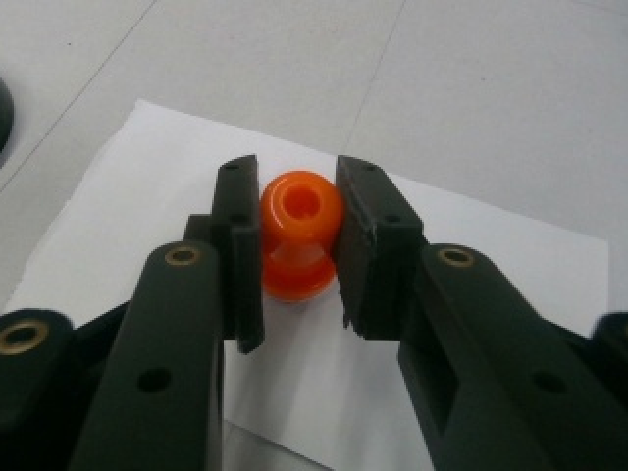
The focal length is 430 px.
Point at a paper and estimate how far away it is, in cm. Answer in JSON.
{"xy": [314, 391], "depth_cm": 10.2}
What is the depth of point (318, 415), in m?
0.10
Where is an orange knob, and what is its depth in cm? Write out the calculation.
Pixel: (303, 210)
Opposite edges: (302, 171), (302, 299)
Span in the image = 299 - 171 = 128 px
Physical span ≈ 3.1 cm
Depth = focal length · physical span / span in the image = 430 · 3.1 / 128 = 10.4 cm
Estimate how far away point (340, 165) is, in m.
0.10
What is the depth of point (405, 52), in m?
0.16
